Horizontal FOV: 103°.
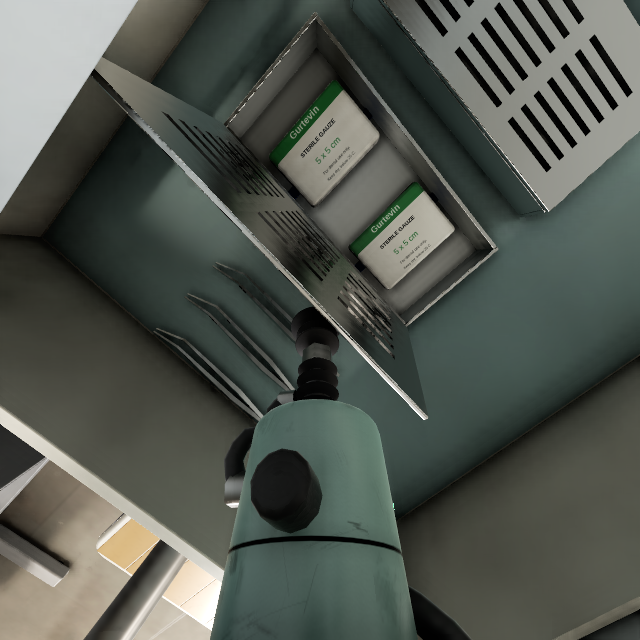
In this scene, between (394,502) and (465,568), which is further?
(394,502)

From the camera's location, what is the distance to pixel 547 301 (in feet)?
0.72

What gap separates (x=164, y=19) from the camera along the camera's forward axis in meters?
0.17

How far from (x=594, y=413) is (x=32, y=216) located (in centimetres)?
50.2

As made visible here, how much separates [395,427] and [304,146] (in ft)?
0.86

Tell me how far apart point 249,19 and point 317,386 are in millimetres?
259

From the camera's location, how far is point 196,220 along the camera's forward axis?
0.697ft

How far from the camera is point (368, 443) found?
65mm

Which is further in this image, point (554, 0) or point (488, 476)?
point (488, 476)

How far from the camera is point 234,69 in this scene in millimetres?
187

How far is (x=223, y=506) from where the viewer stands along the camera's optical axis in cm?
17.4

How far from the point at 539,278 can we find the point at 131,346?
351 mm

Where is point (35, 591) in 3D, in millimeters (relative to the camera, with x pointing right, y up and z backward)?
(-1052, -1004, -932)

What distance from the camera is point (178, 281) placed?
0.23 m

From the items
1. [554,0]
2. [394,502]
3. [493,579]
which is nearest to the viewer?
[554,0]

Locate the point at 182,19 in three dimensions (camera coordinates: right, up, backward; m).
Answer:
(-0.096, 0.210, -0.176)

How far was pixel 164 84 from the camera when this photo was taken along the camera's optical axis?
19.0 cm

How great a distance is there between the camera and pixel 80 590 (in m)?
0.93

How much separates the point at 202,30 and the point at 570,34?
0.796 feet

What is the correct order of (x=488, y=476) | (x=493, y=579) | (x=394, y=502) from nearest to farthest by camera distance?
(x=493, y=579) → (x=488, y=476) → (x=394, y=502)

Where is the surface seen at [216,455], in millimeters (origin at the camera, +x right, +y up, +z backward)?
(-81, -106, -198)

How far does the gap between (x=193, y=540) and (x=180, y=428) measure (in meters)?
0.07

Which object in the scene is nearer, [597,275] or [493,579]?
[493,579]
